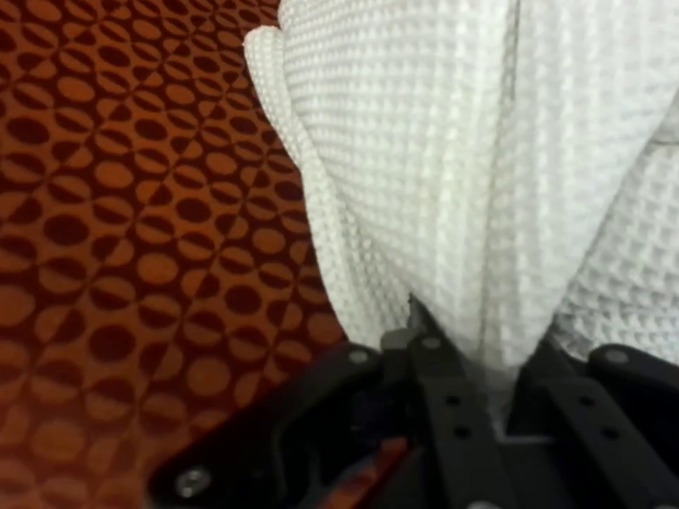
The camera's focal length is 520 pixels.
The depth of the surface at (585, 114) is 11 cm.
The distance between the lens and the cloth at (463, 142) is 12 cm.
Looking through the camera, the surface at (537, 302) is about 11 cm away.
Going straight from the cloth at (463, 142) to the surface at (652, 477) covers 7 cm.
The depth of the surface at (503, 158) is 12 cm.
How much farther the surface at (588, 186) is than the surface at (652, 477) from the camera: 4 cm.
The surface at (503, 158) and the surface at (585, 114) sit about 2 cm from each other.
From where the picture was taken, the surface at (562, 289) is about 12 cm away.
